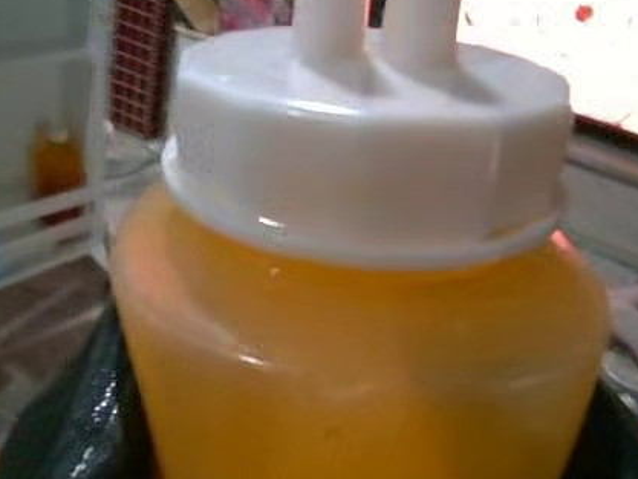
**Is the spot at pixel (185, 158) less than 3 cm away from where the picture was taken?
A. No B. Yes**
A.

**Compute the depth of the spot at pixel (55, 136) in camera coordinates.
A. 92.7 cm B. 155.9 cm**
A.

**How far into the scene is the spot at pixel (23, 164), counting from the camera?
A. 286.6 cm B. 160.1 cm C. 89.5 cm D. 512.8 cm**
C.

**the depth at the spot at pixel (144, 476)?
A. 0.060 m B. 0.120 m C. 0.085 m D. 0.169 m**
A.

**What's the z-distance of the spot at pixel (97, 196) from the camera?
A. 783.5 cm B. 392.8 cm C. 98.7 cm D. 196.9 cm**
C.

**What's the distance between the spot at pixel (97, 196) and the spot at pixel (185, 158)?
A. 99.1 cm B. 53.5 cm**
A.

